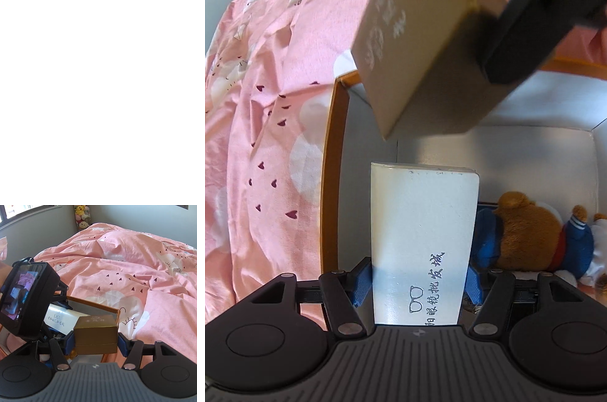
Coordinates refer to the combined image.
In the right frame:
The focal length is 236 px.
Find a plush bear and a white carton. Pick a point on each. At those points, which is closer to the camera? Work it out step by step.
Plush bear: pixel (538, 235), depth: about 13.5 cm
White carton: pixel (422, 235), depth: about 10.6 cm
Compare the depths: 10.6 < 13.5
Closer to the camera: white carton
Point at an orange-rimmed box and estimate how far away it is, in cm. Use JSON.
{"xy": [331, 173], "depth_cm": 13.2}
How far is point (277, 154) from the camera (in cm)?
21.8
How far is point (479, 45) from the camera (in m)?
0.04
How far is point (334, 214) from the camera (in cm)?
13.7
